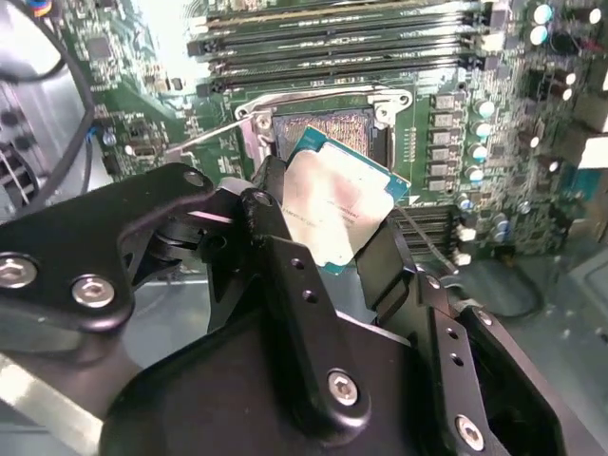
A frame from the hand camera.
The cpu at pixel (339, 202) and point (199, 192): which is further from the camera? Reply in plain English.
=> That would be the cpu at pixel (339, 202).
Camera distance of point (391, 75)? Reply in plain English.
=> Approximately 0.210 m.
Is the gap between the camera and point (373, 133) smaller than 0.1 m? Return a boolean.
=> False
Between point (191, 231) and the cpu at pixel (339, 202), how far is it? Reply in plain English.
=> 0.060 m
